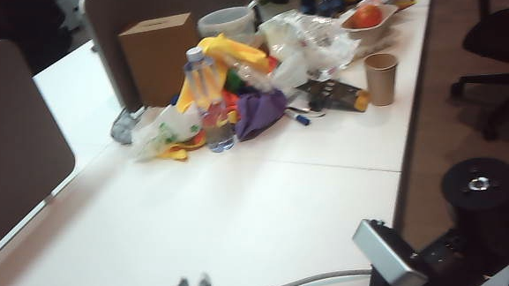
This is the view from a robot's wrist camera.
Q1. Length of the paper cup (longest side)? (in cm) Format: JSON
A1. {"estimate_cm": 12.0}

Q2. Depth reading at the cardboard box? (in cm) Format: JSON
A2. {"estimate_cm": 99.4}

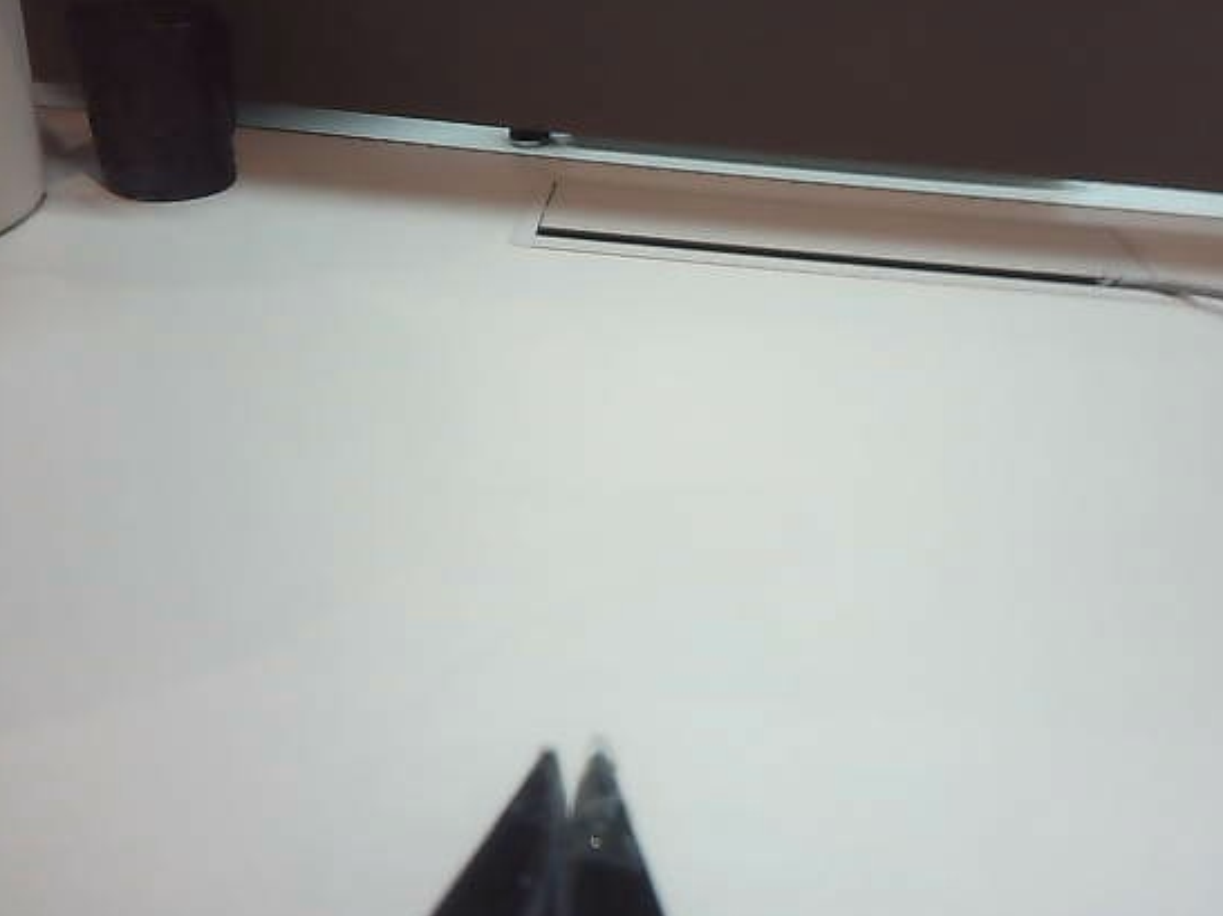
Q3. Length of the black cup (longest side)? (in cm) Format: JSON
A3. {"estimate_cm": 11.1}

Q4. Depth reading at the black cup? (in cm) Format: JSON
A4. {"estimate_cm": 57.5}

